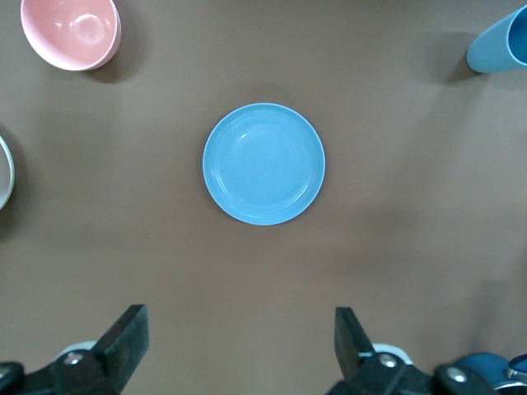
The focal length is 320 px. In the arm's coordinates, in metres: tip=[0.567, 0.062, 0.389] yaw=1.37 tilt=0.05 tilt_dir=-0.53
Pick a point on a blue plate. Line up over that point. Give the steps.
Blue plate: pixel (264, 160)
Spot straight below the gripper: (260, 196)
Offset right in the image ≈ 0.008 m
Offset up in the image ≈ 0.060 m
Image right, in the arm's axes = (cos(yaw), sin(yaw)) = (cos(1.37), sin(1.37)) = (0.199, 0.980)
Image up, in the arm's axes = (-sin(yaw), cos(yaw)) = (-0.980, 0.199)
Move = offset right × image right + offset up × image up = 0.008 × (0.199, 0.980) + 0.060 × (-0.980, 0.199) = (-0.057, 0.020) m
Goal = tip + move = (0.567, 0.062) + (-0.057, 0.020) = (0.510, 0.082) m
Length of the move = √((-0.057)² + 0.020²) = 0.060 m
Lined up before the move (within 0.02 m)? 0.060 ≥ 0.02, so no
